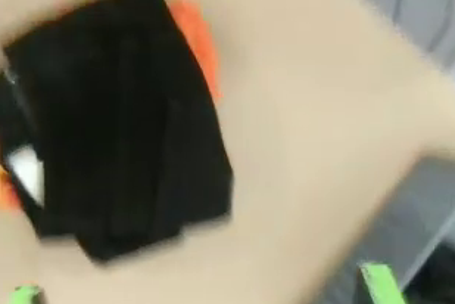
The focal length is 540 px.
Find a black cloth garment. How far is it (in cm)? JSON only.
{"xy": [100, 87], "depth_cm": 37.9}
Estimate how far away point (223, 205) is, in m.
0.47
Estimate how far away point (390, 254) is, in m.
0.50
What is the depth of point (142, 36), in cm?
38.0
